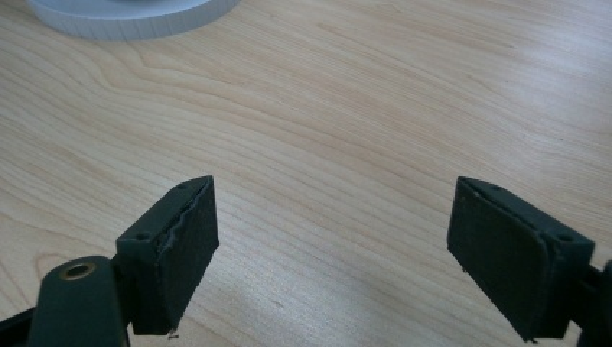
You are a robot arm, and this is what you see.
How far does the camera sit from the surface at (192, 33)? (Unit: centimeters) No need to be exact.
23 centimeters
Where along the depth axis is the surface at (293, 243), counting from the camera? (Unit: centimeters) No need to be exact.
14 centimeters
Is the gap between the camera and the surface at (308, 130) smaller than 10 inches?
yep
